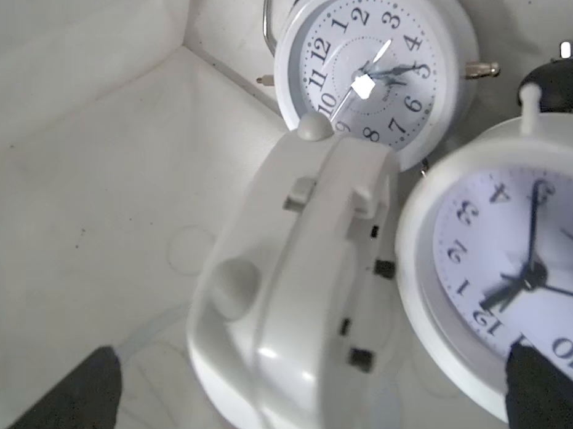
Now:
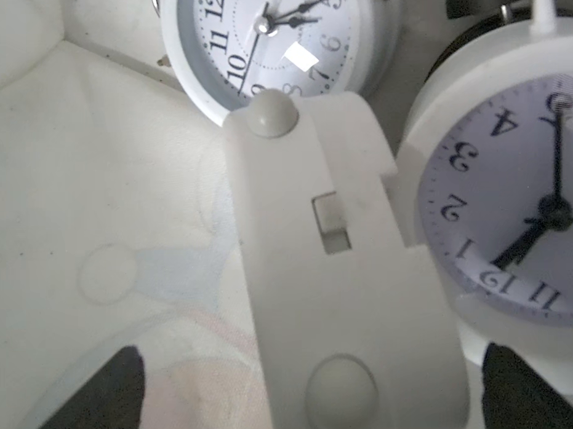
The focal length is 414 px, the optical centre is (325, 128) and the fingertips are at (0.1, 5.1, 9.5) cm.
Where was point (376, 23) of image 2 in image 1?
[456, 97]
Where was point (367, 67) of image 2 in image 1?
[441, 132]
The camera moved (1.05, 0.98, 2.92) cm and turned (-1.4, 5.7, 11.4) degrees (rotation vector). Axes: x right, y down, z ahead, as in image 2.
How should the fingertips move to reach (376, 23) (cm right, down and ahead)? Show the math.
In image 1: (456, 97)
Lens distortion: small, but non-square pixels can throw off triangulation
Depth by eye ≈ 13.0 cm
Right of the camera ≈ 1.6 cm
Down from the camera ≈ -3.1 cm
From the fingertips = (right, down, depth) - fingertips = (1.6, -3.1, 13.0) - (0.1, 5.1, 9.5) = (1.5, -8.2, 3.5) cm
Between the fingers? no
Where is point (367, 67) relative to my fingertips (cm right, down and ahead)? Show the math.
In image 1: (441, 132)
Lens distortion: small, but non-square pixels can throw off triangulation
Depth by eye ≈ 13.7 cm
Right of the camera = (x - centre x) · depth / focal length = (367 - 325) · 13.7 / 414 = 1.4 cm
Down from the camera = (y - centre y) · depth / focal length = (67 - 128) · 13.7 / 414 = -2.0 cm
From the fingertips = (right, down, depth) - fingertips = (1.4, -2.0, 13.7) - (0.1, 5.1, 9.5) = (1.3, -7.1, 4.2) cm
Between the fingers? no
